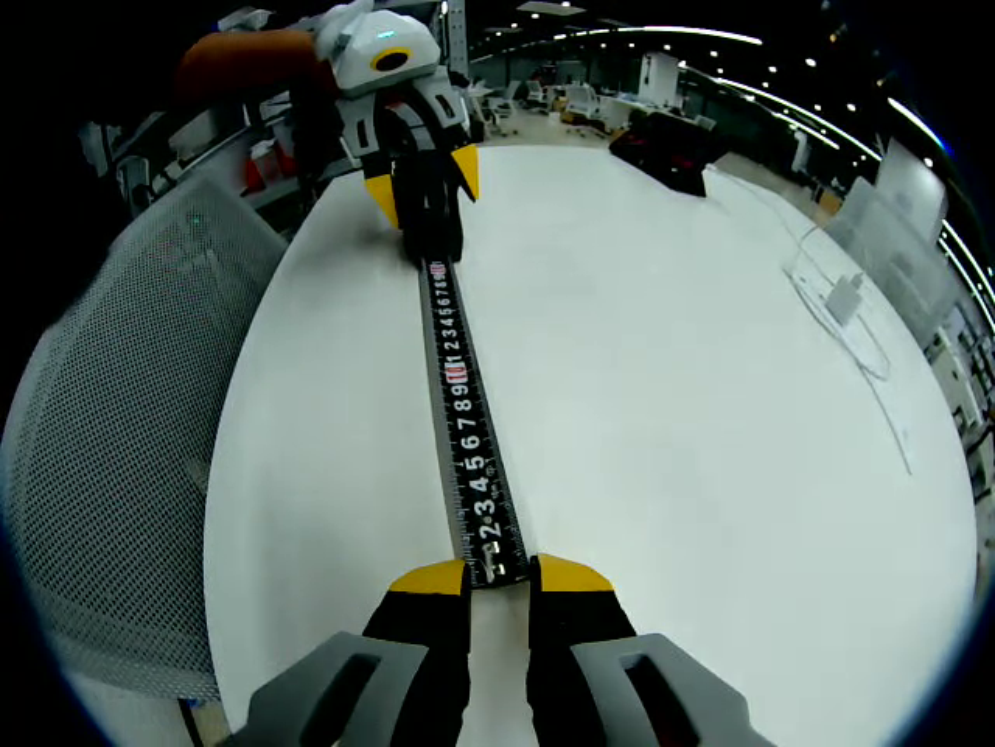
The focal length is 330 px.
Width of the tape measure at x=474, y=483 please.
approx. 1.0 in
